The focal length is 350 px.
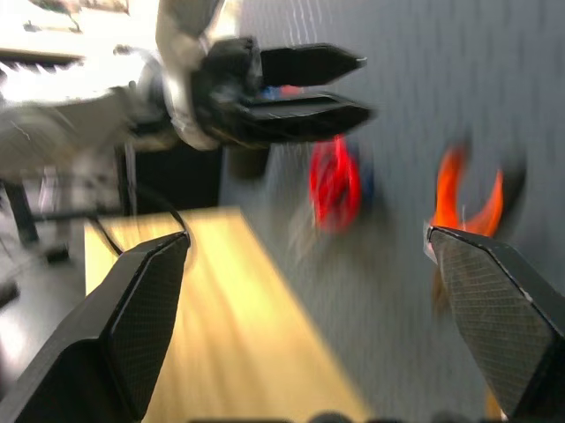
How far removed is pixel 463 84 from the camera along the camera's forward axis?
253 millimetres

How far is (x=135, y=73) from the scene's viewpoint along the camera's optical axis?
0.22 meters

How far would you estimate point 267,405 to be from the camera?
38.3 centimetres

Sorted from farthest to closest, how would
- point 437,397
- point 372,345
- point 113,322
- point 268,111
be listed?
point 372,345 → point 437,397 → point 268,111 → point 113,322

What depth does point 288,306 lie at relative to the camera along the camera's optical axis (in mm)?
517

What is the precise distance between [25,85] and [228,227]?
0.45 metres

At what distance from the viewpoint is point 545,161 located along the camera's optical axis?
211 mm

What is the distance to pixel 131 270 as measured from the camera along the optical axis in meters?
0.07

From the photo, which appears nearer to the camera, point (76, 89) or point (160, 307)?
point (160, 307)

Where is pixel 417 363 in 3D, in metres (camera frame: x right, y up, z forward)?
(0.126, -0.138, 0.313)

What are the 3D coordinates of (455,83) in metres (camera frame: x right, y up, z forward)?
(0.133, 0.096, 0.259)

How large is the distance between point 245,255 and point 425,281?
1.165ft

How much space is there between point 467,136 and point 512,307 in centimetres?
21.8

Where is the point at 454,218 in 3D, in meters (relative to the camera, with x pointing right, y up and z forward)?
(0.134, -0.006, 0.263)

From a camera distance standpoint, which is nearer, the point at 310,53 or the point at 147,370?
the point at 147,370

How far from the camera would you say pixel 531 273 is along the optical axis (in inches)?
2.82

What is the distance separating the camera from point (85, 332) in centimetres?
6.1

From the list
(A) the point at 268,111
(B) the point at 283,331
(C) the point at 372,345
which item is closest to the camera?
(A) the point at 268,111

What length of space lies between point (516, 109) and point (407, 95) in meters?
0.09

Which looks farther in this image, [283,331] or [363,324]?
[283,331]

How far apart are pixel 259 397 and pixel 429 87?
1.176 ft

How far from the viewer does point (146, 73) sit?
21.9cm

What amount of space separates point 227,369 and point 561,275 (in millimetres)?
344
